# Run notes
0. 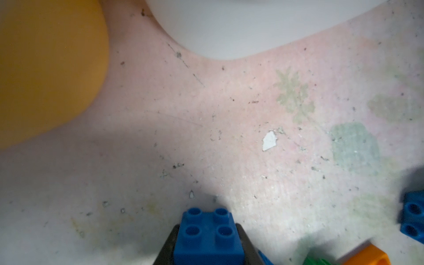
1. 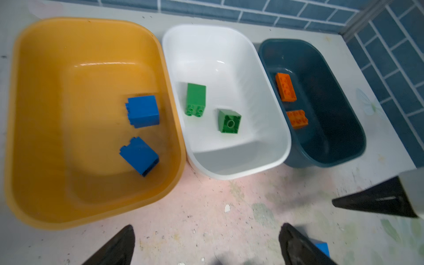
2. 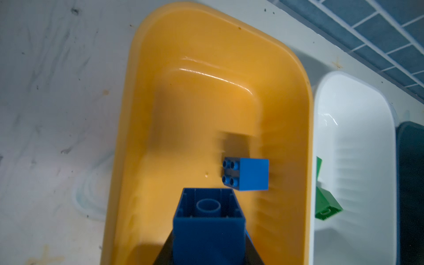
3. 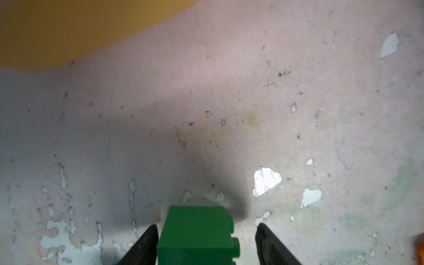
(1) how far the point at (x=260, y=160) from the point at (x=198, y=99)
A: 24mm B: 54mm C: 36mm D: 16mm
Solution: B
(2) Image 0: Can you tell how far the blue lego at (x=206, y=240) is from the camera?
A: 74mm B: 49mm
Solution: A
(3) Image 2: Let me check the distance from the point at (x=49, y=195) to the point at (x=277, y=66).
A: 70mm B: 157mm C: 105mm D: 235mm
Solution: D
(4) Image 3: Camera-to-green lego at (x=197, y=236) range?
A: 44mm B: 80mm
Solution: B
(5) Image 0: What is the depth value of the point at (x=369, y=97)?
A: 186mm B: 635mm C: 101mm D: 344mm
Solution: C
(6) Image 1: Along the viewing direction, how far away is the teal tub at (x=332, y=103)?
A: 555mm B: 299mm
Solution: B
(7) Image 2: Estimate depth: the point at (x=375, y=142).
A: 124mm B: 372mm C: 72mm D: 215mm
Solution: D
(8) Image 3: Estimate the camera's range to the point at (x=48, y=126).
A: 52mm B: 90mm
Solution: B
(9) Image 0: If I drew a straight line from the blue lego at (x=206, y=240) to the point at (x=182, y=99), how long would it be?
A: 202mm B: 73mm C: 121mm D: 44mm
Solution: B
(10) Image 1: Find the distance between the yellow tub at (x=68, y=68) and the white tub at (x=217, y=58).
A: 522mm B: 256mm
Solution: B
